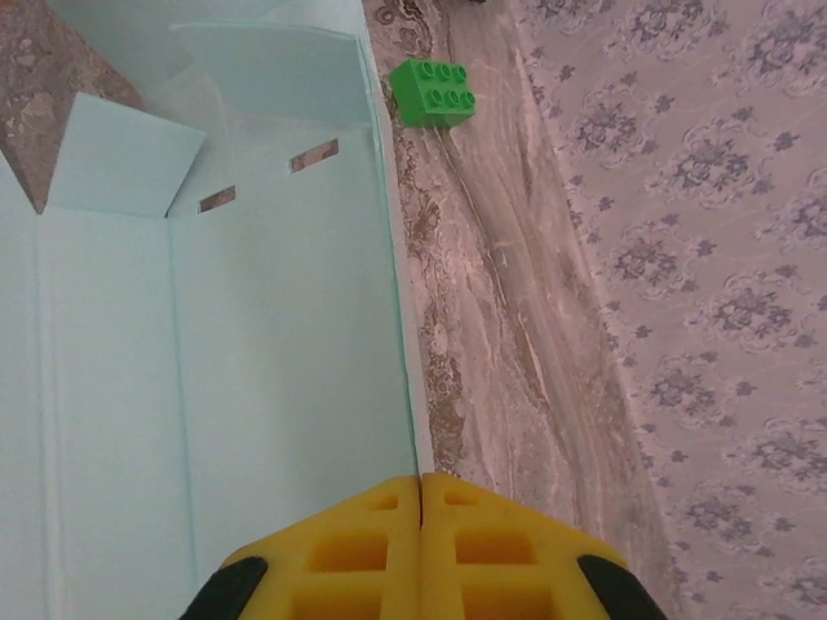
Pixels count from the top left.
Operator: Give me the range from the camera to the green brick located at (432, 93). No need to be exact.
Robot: Approximately 28 cm.
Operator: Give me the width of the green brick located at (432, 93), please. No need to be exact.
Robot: Best guess: 5 cm.
